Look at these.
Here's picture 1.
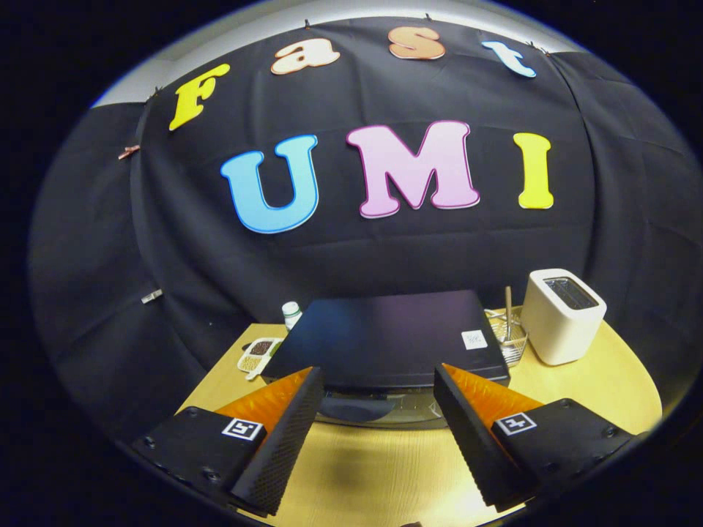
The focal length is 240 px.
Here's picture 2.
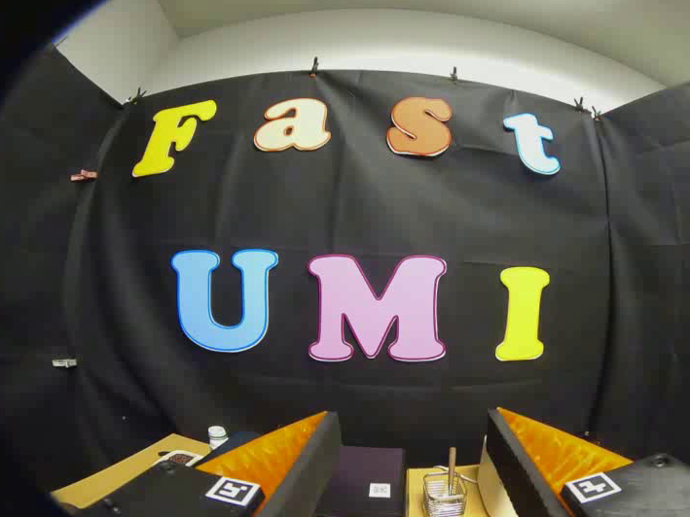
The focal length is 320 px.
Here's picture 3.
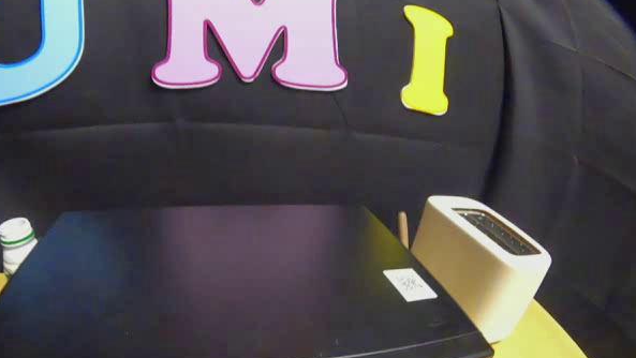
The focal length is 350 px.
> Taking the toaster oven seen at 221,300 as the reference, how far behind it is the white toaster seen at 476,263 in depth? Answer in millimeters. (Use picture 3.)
242mm
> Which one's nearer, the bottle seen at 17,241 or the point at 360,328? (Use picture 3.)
the point at 360,328
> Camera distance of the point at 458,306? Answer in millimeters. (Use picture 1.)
357mm
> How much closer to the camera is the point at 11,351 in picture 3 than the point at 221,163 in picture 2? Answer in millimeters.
777mm
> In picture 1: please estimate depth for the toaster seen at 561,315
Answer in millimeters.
288mm
